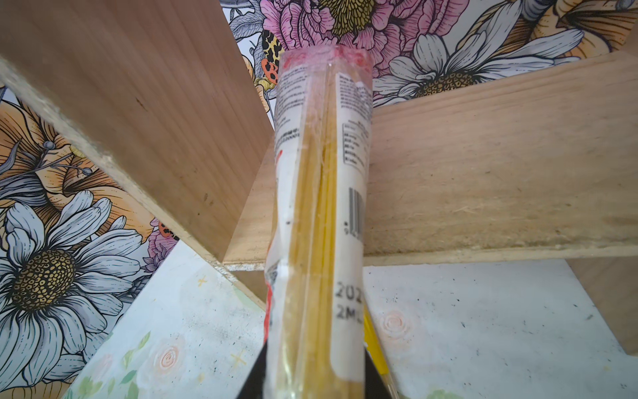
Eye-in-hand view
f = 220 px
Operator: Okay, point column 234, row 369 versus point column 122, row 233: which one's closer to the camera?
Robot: Point column 234, row 369.
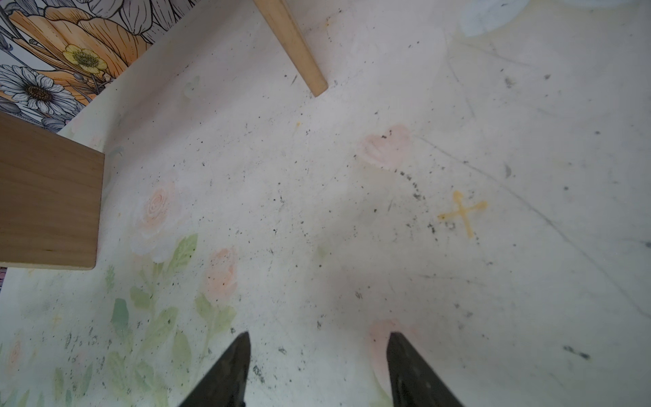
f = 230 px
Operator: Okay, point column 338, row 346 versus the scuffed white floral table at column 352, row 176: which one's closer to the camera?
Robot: Point column 338, row 346.
